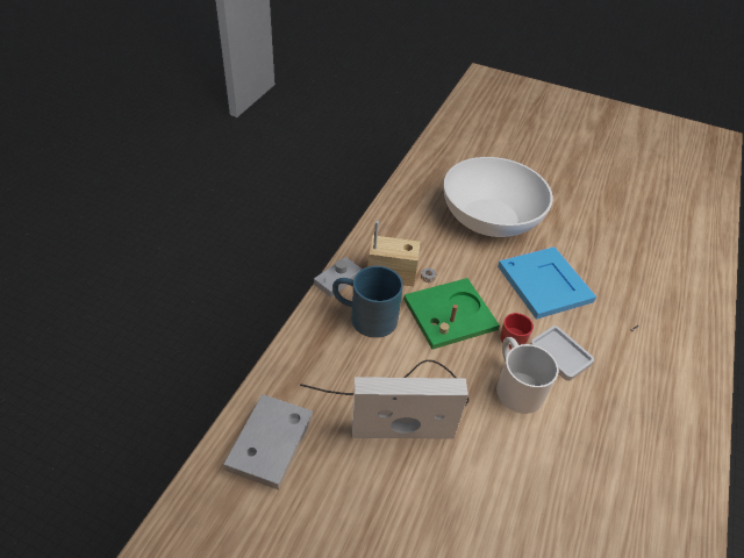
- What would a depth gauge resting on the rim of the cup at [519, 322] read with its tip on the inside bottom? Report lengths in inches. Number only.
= 1.3
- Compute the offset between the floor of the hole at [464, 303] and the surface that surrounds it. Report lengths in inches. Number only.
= 0.4
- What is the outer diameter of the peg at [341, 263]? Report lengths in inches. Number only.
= 0.8
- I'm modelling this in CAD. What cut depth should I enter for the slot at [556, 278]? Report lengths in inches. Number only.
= 0.2
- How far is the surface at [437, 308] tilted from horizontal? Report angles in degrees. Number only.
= 0
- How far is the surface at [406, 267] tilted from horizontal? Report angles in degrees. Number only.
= 90
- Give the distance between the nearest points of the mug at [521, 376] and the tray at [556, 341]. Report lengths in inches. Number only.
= 1.5
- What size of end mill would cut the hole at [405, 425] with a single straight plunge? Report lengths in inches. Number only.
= 1.6
